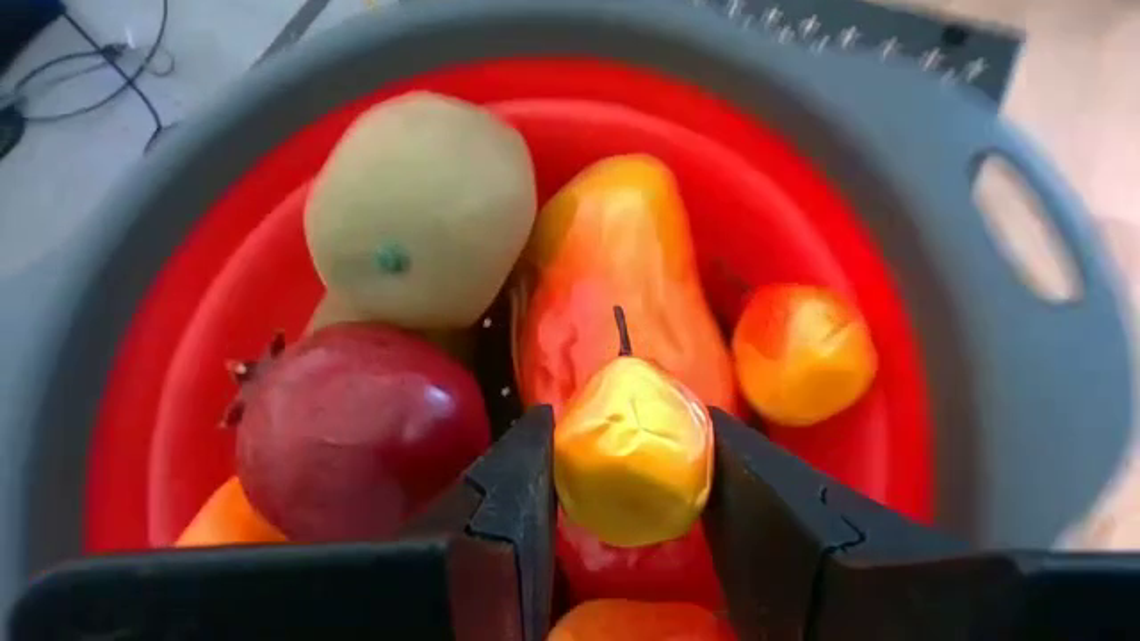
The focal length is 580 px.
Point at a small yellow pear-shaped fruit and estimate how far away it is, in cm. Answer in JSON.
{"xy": [631, 451], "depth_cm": 8.2}
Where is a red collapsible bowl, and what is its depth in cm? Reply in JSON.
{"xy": [161, 385], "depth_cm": 13.9}
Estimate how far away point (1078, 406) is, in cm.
9.3
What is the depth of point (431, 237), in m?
0.106
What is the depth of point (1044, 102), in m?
0.356
